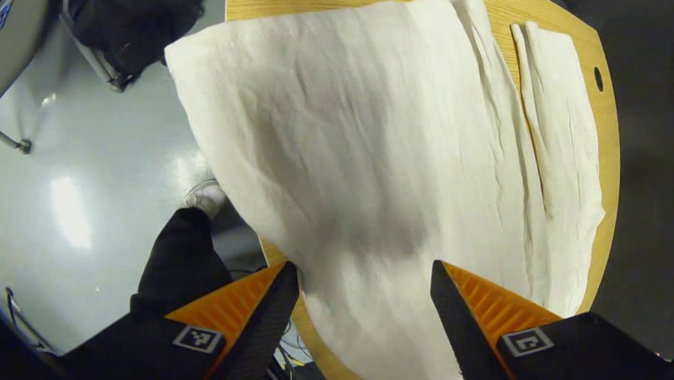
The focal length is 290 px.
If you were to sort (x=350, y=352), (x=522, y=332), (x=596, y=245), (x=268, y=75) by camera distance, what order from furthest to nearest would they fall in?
(x=596, y=245), (x=350, y=352), (x=268, y=75), (x=522, y=332)

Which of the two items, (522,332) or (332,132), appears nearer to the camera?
(522,332)

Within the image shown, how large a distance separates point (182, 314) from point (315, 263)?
93 millimetres

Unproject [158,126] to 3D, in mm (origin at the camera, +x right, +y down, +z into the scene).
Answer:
(-575, -201, 749)

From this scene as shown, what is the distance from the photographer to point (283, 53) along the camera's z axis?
0.472ft

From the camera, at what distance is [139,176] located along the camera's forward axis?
0.75m

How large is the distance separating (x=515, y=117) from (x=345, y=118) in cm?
18.5

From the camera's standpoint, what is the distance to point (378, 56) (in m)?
0.17

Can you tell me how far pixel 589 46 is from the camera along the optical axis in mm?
341

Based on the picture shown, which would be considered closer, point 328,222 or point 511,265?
point 328,222

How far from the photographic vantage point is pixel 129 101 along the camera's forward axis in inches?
27.24

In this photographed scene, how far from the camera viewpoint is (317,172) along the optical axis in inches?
6.54

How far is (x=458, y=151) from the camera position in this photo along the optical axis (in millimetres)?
206

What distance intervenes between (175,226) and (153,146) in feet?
1.15

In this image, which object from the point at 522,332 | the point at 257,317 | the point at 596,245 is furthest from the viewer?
the point at 596,245

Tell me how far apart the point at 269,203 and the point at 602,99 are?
0.67 meters

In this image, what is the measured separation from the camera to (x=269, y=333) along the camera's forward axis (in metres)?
0.10

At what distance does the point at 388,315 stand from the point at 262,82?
207 mm

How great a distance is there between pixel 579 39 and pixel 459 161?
48.1cm

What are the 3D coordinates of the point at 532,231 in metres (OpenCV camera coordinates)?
(0.220, 0.063, 0.265)

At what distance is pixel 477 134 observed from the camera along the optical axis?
0.695 ft

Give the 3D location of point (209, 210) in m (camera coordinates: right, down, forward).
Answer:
(-0.380, 0.080, 0.784)
